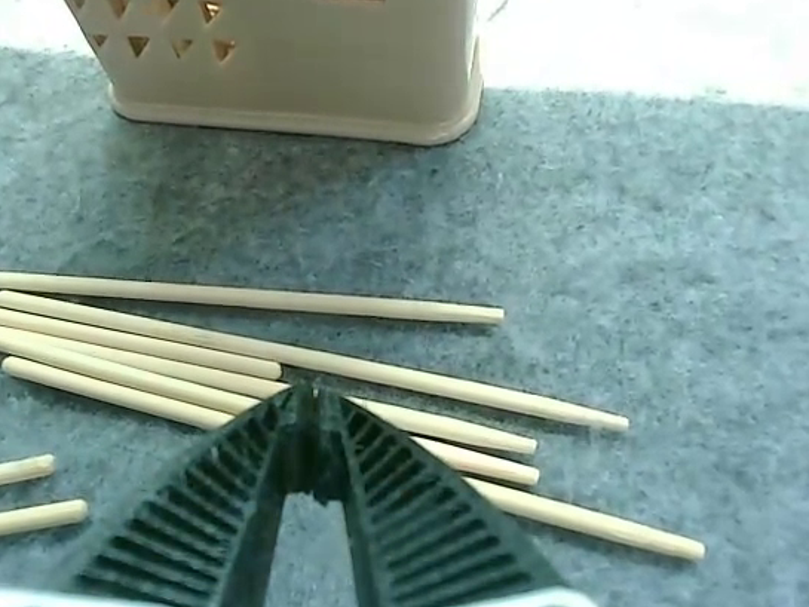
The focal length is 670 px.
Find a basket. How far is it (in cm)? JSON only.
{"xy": [319, 27], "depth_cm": 20.8}
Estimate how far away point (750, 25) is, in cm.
25.7
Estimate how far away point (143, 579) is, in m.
0.08
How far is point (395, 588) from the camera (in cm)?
7.9
